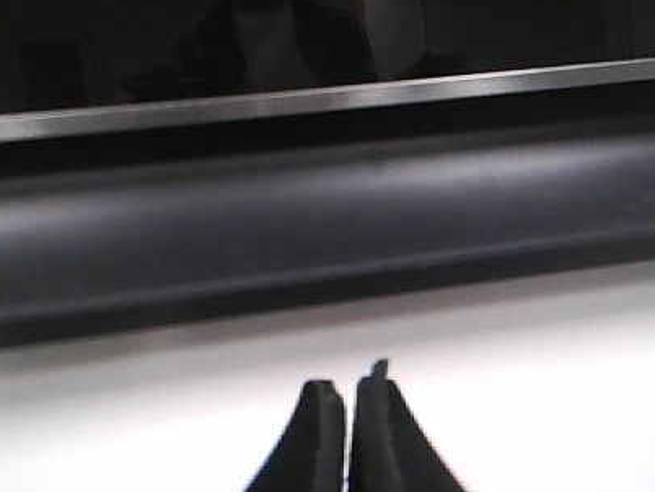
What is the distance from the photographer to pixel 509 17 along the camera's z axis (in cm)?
51.9

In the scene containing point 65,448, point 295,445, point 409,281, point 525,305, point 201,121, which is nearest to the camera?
point 295,445

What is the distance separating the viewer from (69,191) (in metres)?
0.486

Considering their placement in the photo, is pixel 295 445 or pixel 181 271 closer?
pixel 295 445

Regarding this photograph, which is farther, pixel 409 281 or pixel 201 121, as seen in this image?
pixel 409 281

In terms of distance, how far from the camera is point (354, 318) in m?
0.558

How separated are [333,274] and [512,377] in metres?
0.182

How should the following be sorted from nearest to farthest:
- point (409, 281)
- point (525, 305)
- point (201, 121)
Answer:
point (201, 121) < point (409, 281) < point (525, 305)

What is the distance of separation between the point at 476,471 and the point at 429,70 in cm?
28.4

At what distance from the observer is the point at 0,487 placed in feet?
1.704

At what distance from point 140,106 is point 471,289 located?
265mm

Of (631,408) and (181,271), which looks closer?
(181,271)

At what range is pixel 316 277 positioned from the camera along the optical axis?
47.7 centimetres

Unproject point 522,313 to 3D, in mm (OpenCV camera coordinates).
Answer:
(141, 49, 580)

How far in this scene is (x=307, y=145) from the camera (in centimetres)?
50.7

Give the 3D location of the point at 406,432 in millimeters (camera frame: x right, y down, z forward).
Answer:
(9, 21, 91)

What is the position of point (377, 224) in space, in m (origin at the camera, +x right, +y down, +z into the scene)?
(0.031, -0.014, 0.501)

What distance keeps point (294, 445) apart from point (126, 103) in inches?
16.19

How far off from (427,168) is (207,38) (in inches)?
6.41

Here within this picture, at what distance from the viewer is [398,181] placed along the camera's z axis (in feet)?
1.692

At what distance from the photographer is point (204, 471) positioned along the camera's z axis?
54.2 cm

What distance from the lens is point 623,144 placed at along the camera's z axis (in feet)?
1.796

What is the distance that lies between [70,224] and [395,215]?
19.7 centimetres
